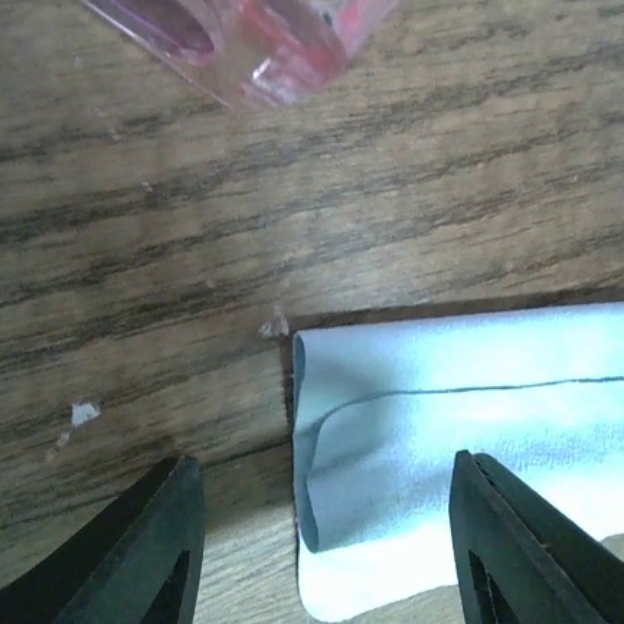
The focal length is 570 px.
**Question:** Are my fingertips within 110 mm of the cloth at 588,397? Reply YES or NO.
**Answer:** YES.

